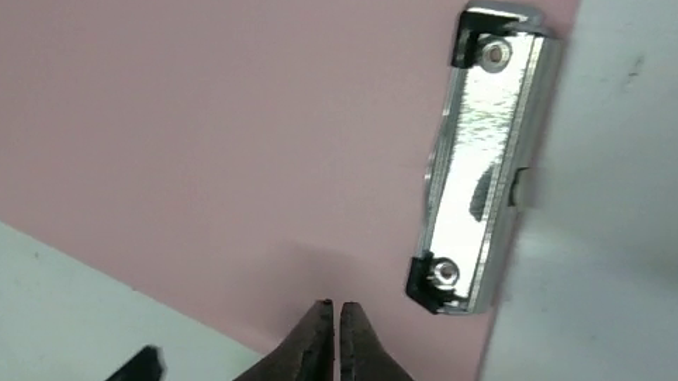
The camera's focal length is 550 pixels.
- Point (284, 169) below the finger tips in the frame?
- No.
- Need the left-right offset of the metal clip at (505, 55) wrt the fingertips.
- Right by 4.7 cm.
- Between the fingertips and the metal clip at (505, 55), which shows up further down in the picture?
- The fingertips.
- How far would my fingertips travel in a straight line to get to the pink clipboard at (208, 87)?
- Roughly 11.7 cm.
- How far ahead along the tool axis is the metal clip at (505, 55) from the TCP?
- Roughly 5.8 cm.
